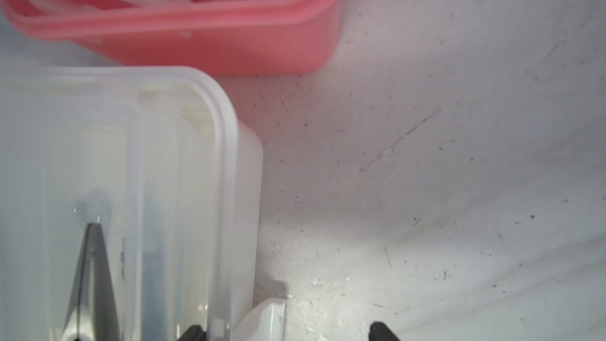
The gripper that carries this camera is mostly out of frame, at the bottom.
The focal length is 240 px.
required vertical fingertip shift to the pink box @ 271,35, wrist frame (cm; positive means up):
10
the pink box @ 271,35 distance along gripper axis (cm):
6
